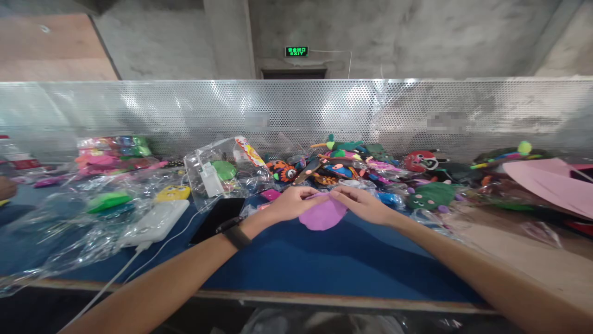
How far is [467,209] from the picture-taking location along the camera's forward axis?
40.7 cm

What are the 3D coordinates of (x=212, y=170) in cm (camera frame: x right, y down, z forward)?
(-25.9, 1.1, 45.5)

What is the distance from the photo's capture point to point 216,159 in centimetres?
65.8

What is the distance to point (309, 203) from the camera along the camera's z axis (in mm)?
296

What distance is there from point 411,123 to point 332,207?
62.7cm

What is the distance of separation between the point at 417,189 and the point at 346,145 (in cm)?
29.8

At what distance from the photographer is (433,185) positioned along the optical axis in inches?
16.89

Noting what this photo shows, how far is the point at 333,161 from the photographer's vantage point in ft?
1.865

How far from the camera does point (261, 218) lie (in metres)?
0.253

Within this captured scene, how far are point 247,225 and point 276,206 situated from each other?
0.208ft

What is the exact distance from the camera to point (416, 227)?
0.243 metres

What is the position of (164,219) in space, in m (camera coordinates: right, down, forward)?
(-0.277, 0.146, 0.309)

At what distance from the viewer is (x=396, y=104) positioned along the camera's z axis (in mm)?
587

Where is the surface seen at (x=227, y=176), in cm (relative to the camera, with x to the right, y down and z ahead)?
(-25.5, 4.5, 55.0)

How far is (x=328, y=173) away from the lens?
67.5 cm
